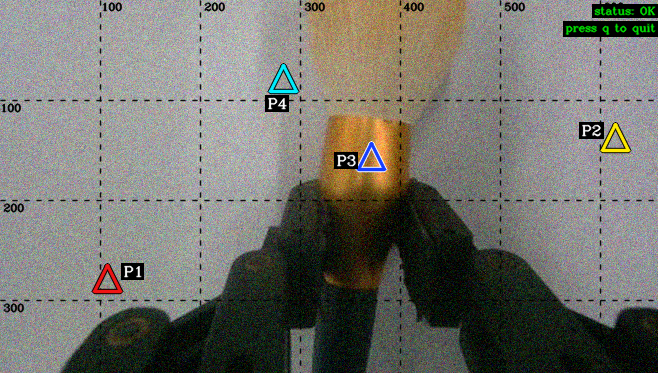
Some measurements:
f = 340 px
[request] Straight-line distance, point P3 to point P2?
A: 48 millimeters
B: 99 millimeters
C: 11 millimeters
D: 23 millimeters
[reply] B
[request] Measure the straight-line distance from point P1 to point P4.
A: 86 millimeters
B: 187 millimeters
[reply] A
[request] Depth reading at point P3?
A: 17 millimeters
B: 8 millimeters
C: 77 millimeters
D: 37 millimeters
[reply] C
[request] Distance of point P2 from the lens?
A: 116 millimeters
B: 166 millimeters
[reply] A
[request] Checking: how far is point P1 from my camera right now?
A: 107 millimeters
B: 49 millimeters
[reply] A
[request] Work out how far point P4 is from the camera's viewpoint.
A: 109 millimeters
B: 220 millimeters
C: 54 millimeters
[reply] A
